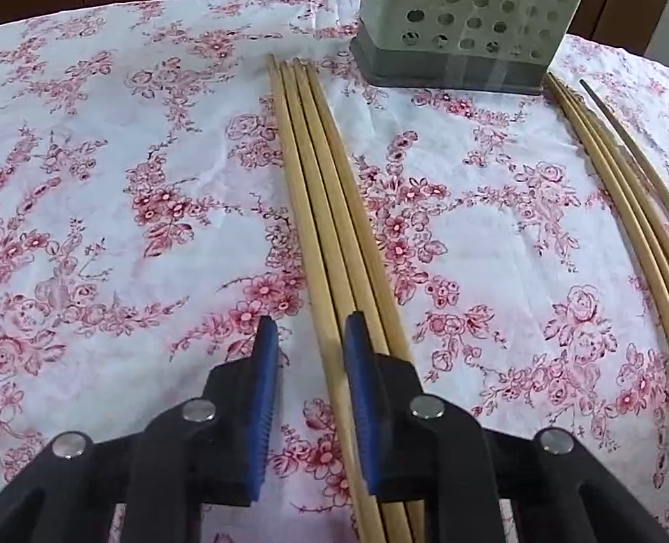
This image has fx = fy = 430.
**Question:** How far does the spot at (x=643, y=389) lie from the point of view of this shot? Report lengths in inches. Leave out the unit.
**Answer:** 5.4

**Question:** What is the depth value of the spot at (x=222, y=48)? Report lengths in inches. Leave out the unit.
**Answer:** 9.1

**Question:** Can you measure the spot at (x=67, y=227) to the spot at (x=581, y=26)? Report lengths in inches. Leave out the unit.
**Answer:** 71.4

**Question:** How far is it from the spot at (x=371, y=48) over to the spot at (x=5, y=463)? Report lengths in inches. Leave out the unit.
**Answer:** 10.0

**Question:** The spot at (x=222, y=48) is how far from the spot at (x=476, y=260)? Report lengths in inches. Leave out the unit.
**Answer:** 7.6

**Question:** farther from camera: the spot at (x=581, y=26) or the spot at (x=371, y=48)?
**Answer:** spot at (x=581, y=26)

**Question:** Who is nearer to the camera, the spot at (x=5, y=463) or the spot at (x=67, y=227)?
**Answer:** spot at (x=5, y=463)

